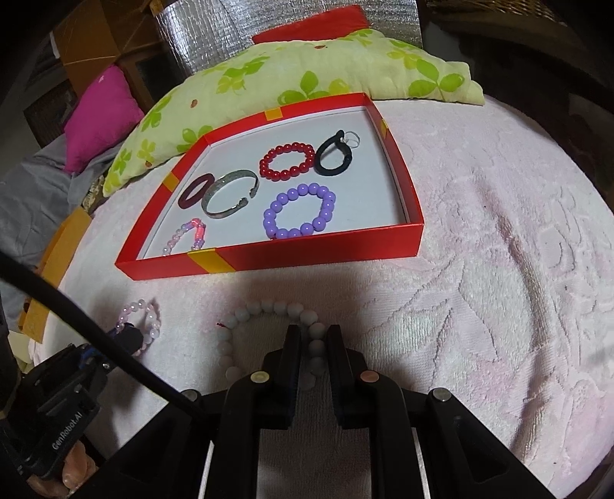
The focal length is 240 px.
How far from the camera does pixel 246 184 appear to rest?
220mm

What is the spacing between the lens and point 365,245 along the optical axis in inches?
5.23

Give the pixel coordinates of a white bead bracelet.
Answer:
[269,307]

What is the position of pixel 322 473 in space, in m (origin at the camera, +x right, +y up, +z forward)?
(0.006, -0.102, 0.086)

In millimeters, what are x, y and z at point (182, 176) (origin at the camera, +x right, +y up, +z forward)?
(-180, 131, 275)

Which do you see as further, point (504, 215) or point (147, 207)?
point (147, 207)

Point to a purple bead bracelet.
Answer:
[299, 211]

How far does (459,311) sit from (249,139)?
0.329 metres

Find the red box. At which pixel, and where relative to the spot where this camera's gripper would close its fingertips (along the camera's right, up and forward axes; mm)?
(307,250), offset (-3, 49, 9)

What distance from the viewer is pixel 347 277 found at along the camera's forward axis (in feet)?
0.471

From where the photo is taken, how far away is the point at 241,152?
271 mm

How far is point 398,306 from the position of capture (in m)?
0.126

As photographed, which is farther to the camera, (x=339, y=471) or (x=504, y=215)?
(x=504, y=215)

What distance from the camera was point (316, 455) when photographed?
0.093 metres

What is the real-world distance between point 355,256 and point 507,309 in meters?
0.104

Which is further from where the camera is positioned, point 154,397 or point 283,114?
point 283,114

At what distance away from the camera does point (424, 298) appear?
124mm

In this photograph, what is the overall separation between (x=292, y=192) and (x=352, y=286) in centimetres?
9.3

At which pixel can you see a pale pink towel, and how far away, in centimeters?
[480, 269], 12.4 centimeters

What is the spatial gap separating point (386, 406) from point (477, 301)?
93 mm

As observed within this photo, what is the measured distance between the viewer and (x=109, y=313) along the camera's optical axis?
18.7cm
